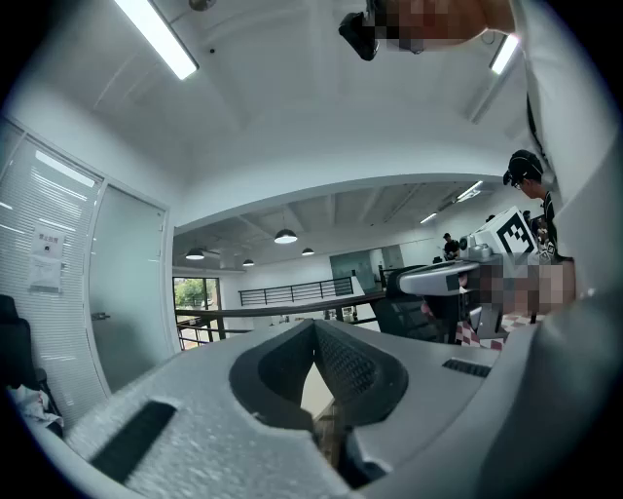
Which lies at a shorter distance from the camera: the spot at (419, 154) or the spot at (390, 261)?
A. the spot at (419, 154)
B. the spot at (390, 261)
A
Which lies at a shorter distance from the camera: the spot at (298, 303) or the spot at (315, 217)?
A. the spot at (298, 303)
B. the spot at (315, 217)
B
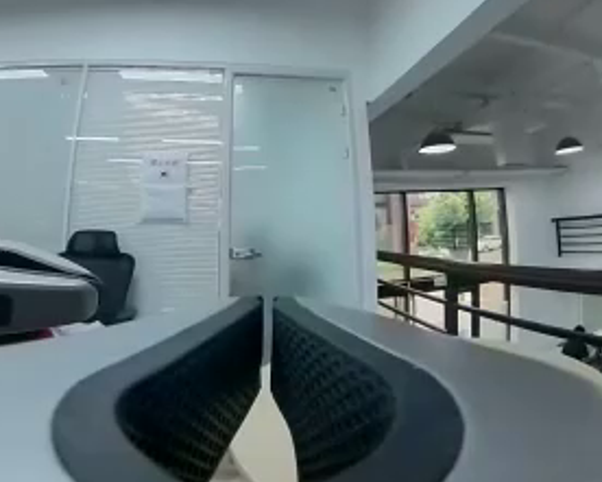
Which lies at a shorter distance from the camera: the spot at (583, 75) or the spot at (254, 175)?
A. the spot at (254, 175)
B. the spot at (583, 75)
A
